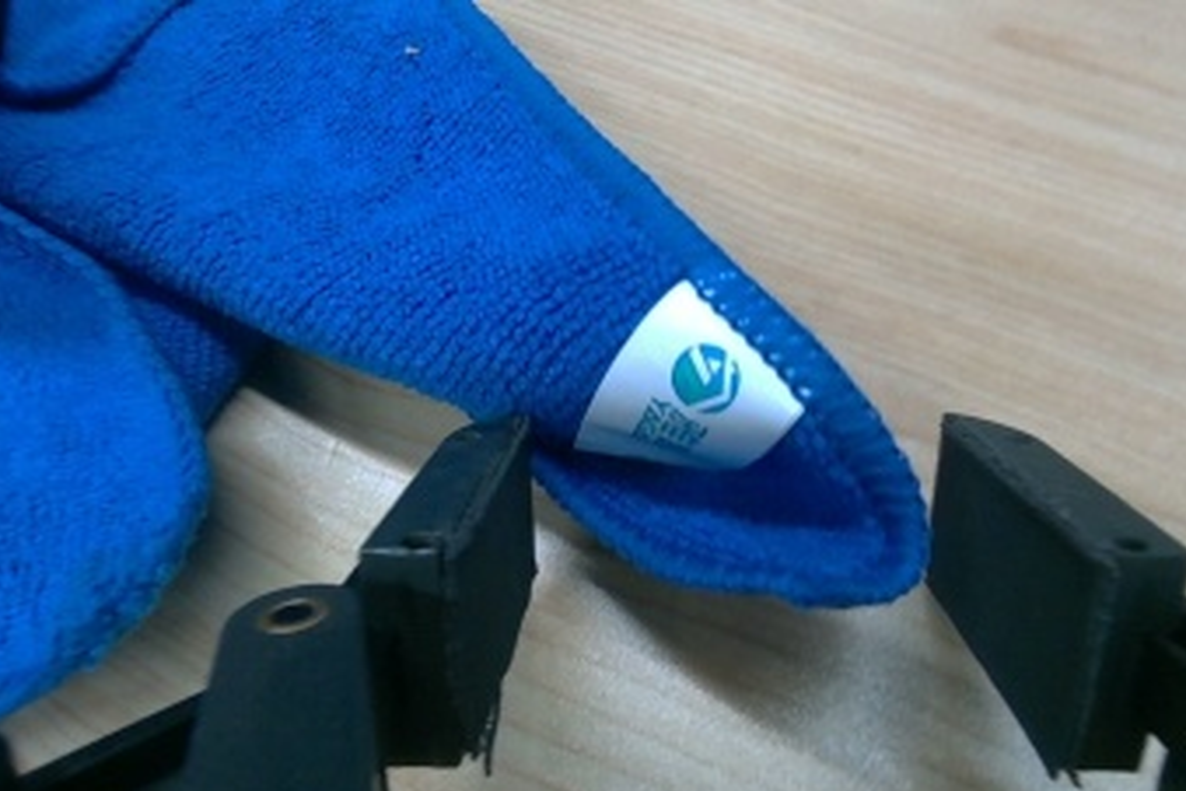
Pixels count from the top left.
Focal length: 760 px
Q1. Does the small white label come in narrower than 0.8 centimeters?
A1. no

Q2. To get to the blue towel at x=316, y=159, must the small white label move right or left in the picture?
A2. left

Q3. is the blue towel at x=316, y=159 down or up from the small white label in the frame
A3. up

